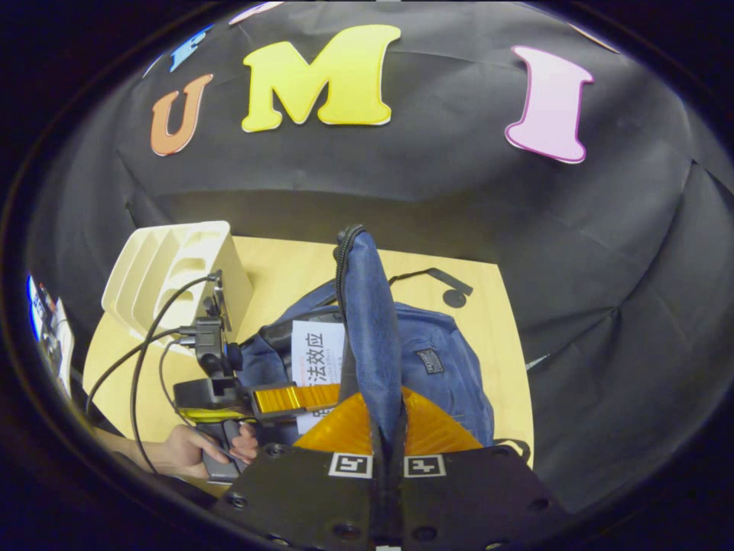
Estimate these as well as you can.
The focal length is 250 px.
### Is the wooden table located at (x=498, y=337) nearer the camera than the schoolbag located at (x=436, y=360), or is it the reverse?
The schoolbag

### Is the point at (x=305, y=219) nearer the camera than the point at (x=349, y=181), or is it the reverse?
The point at (x=349, y=181)

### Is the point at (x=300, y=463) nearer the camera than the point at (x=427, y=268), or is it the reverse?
The point at (x=300, y=463)

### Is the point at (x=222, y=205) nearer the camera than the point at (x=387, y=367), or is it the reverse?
The point at (x=387, y=367)

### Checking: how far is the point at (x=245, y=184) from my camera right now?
About 0.550m

